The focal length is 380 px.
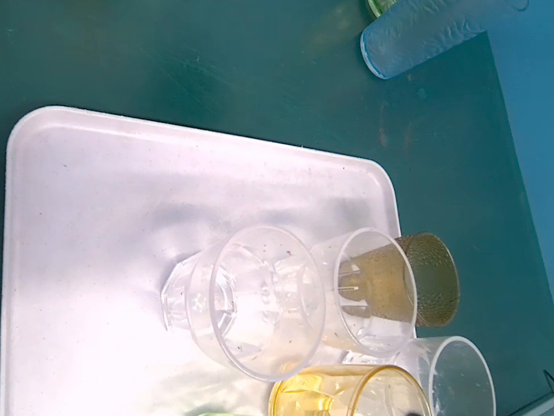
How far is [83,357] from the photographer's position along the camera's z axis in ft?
0.729

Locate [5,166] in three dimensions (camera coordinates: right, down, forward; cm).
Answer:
(-17.3, -2.4, 21.5)

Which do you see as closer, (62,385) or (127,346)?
(62,385)

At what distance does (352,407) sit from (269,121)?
233mm

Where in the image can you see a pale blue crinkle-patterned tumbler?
(437,16)

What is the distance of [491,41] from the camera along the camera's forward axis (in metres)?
0.748

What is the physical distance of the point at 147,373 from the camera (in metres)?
0.248

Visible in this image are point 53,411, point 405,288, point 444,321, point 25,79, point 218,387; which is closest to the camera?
point 53,411

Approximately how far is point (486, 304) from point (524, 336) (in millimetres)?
96

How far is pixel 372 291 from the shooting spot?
339mm

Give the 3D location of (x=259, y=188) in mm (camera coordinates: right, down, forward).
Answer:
(-19, -14, 343)

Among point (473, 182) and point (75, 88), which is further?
point (473, 182)

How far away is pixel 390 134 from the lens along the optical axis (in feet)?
1.620

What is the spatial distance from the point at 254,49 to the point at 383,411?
0.999ft

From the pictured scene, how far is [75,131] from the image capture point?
24.6cm

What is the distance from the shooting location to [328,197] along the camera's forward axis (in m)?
0.398

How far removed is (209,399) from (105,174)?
0.171m

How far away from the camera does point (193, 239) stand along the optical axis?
0.291 m
